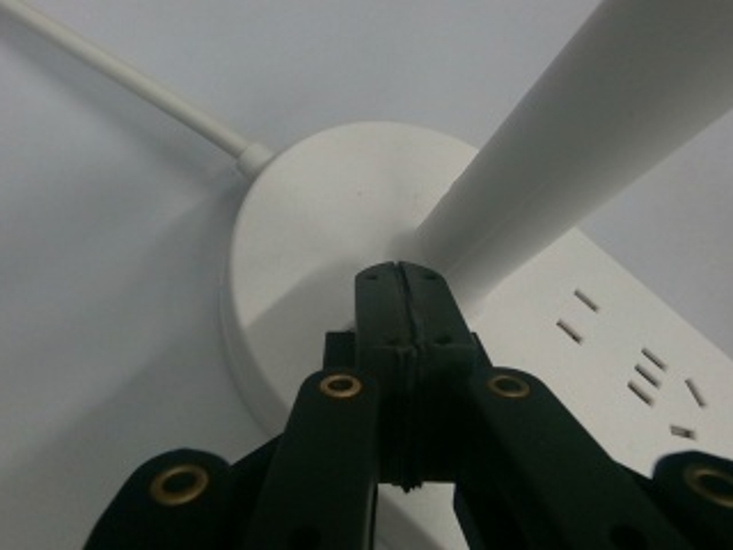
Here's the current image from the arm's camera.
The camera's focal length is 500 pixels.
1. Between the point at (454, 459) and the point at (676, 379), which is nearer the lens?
the point at (454, 459)
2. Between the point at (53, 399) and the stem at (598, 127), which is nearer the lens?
the stem at (598, 127)
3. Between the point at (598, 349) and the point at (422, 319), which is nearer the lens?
the point at (422, 319)
